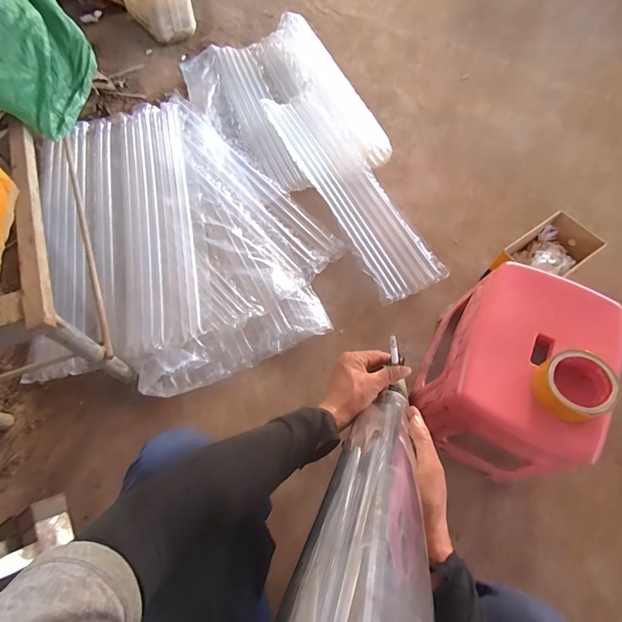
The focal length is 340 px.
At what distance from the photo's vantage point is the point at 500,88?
1.22 m

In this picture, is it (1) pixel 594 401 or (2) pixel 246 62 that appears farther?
(2) pixel 246 62

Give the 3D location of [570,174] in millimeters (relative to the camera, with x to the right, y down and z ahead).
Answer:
(805, -423, 1068)

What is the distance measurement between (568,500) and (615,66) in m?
1.58

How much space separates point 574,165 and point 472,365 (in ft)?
3.19

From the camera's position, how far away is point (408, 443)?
371mm

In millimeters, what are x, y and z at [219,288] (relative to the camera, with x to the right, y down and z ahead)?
(-228, -56, 855)

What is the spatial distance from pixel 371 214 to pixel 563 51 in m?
1.17

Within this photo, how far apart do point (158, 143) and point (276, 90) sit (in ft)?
1.57

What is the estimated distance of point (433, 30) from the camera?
1.39 m

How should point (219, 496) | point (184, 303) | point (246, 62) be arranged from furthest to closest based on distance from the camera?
point (246, 62)
point (184, 303)
point (219, 496)

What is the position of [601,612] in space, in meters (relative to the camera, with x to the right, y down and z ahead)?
(0.525, 0.545, 0.623)

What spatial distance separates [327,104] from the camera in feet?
3.71

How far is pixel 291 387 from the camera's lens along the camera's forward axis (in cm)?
78.2

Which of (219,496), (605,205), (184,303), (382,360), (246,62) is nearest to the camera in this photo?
(219,496)

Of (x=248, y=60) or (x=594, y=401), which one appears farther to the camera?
(x=248, y=60)

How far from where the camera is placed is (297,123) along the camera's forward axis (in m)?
1.08

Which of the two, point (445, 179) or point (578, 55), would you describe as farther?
point (578, 55)

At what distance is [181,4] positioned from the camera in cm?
129.8

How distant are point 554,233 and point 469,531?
720 millimetres

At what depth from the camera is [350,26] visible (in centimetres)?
143.7

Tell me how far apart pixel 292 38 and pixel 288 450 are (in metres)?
1.52

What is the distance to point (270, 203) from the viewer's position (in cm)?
98.5
